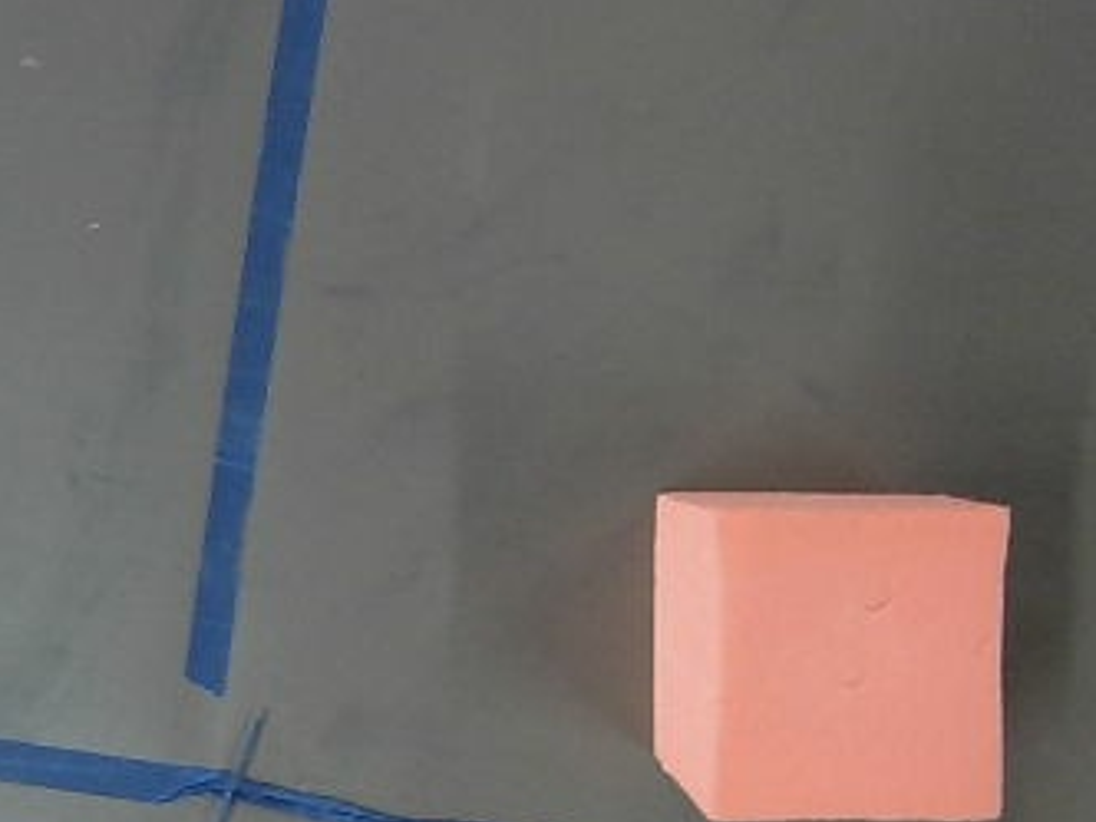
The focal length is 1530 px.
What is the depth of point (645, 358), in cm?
35.3
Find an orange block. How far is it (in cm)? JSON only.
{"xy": [826, 622], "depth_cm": 29.8}
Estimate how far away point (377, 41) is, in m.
0.345
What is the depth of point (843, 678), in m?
0.299
